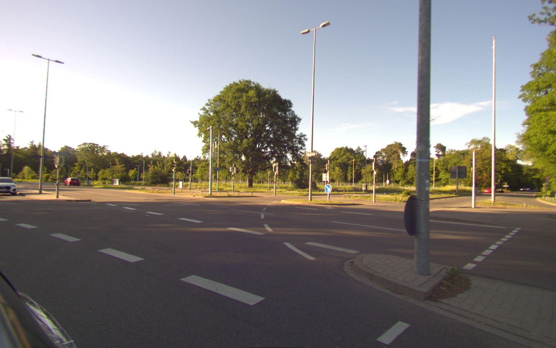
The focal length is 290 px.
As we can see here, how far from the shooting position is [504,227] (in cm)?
960

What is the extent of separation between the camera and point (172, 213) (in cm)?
1240

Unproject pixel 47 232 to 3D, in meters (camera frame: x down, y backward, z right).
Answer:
(1.61, -8.03, -6.27)

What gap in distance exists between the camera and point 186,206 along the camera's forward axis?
1569cm

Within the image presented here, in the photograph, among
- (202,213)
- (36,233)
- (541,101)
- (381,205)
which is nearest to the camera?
(36,233)

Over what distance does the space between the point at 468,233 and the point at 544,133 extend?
128 feet

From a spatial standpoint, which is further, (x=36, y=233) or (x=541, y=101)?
(x=541, y=101)

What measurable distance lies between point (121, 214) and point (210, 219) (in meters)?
4.25

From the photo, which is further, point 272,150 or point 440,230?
point 272,150

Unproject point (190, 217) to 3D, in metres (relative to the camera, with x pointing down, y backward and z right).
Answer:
(1.64, -11.06, -3.17)

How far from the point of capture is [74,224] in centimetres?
942

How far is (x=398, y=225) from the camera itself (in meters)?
9.53

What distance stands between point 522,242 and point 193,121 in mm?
53595

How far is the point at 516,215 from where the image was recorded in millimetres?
13098

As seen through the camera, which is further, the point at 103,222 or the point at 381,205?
the point at 381,205

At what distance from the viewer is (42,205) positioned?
16.1 m

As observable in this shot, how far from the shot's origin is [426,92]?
4182 millimetres

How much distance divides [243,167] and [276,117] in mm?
10136

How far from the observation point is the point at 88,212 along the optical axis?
42.5ft

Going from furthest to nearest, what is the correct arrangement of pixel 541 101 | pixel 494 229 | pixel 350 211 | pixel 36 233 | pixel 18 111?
pixel 18 111, pixel 541 101, pixel 350 211, pixel 494 229, pixel 36 233

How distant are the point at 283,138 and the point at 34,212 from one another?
4092 centimetres

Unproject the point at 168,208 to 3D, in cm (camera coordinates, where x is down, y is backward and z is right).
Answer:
(175, -1467, -534)

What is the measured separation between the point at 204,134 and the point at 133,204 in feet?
126
